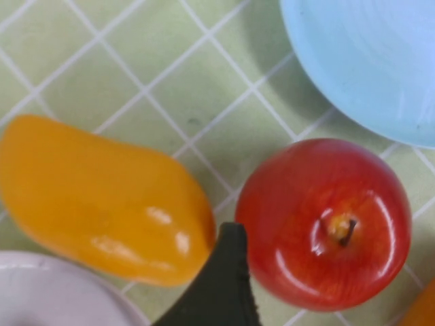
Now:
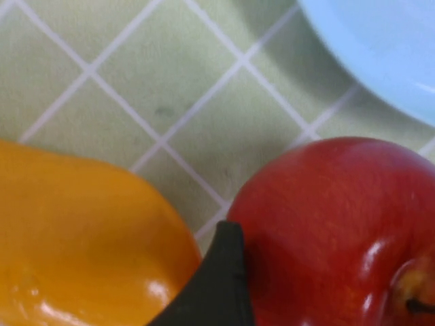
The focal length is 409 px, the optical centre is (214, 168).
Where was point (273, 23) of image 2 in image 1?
[274, 64]
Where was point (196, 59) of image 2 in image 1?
[219, 86]
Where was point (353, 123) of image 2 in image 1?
[329, 137]
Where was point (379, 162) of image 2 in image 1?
[333, 143]
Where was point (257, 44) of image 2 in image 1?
[264, 78]
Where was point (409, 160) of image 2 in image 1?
[353, 144]
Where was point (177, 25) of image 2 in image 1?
[207, 62]
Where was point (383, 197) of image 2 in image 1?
[333, 162]
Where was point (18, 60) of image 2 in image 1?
[95, 81]
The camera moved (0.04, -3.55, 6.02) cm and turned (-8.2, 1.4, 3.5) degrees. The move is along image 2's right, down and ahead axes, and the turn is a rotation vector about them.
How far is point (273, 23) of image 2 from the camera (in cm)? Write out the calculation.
In image 1: (274, 64)
Lens distortion: small
Corrected for the turn = (274, 64) rotated by (8.2, -1.4, -3.5) degrees = (258, -4)
Parallax in y = -4 − 23 = -27 px
Pixels from centre = -4 − 168 = -172 px
Depth = (focal length × move down − pixels from centre × move ahead) / parallax = (409 × (-3.55) − (-172) × 6.02) / (-27) = (-1451.95 − (-1035.44)) / (-27) = -416.51 / (-27) = 15.4 cm
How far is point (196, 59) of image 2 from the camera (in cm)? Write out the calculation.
In image 1: (219, 86)
Lens distortion: small
Corrected for the turn = (219, 86) rotated by (8.2, -1.4, -3.5) degrees = (202, 23)
Parallax in y = 23 − 59 = -36 px
Pixels from centre = 23 − 168 = -145 px
Depth = (focal length × move down − pixels from centre × move ahead) / parallax = (409 × (-3.55) − (-145) × 6.02) / (-36) = (-1451.95 − (-872.9)) / (-36) = -579.05 / (-36) = 16.1 cm
